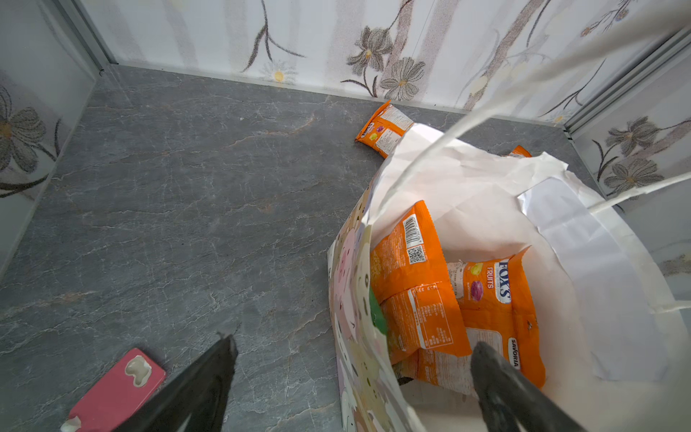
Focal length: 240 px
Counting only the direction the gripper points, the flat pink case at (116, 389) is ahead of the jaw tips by 0.09 metres.
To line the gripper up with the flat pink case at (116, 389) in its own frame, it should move 0.25 metres left and 0.18 metres down.
